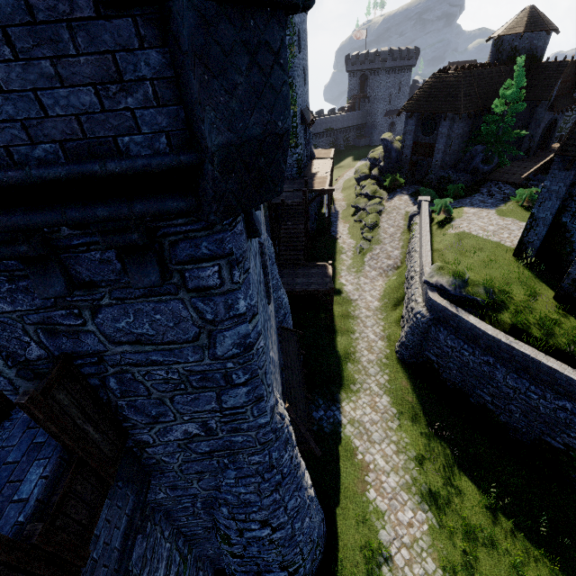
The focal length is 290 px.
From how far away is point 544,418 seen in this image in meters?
11.7

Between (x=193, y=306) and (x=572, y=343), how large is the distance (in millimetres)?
15837

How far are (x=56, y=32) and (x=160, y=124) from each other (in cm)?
68

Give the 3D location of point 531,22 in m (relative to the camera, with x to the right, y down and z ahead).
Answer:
(25.78, -28.16, 30.50)

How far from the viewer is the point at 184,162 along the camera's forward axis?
6.93 feet

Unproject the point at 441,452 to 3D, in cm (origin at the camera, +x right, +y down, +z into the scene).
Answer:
(724, 775, 1359)

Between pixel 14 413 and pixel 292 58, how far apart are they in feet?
92.9

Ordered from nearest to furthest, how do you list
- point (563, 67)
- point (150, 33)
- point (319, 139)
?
1. point (150, 33)
2. point (563, 67)
3. point (319, 139)

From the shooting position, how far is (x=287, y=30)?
887 inches

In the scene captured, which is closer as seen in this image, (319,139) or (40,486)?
(40,486)

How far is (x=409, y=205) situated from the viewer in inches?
1200

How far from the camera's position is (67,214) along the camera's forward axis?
2.39 meters

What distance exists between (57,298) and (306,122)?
2978 centimetres

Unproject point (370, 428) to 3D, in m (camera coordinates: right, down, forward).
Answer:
(4.22, 7.23, 14.77)

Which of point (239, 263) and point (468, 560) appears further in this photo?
point (468, 560)

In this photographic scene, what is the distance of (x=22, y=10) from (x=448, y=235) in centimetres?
2401

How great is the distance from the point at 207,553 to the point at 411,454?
31.1ft

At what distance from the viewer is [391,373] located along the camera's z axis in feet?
55.7

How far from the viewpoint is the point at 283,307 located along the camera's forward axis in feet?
49.6

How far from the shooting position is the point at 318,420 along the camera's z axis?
50.2 feet

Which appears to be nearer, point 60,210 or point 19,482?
point 60,210

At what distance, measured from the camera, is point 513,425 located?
504 inches

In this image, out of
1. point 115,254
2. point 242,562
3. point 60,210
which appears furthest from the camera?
point 242,562
